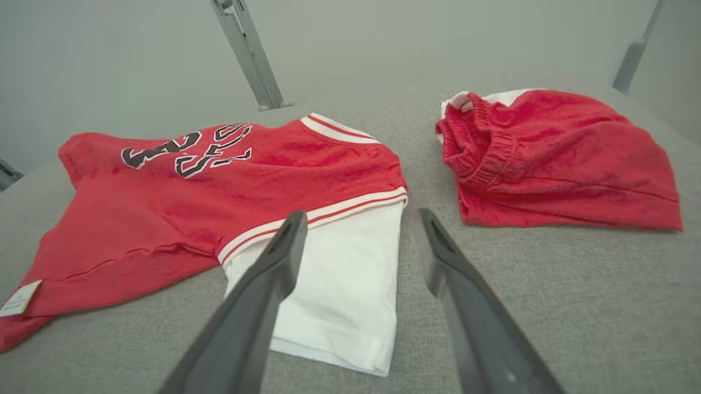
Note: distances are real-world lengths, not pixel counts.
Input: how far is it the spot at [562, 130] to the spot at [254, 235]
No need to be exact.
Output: Approximately 24 cm.
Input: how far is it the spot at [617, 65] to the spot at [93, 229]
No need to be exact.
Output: Approximately 114 cm.
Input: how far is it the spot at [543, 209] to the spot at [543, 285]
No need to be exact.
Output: Approximately 6 cm.
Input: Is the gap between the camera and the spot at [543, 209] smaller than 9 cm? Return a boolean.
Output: False
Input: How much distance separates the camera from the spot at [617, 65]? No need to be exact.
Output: The depth is 69 cm.
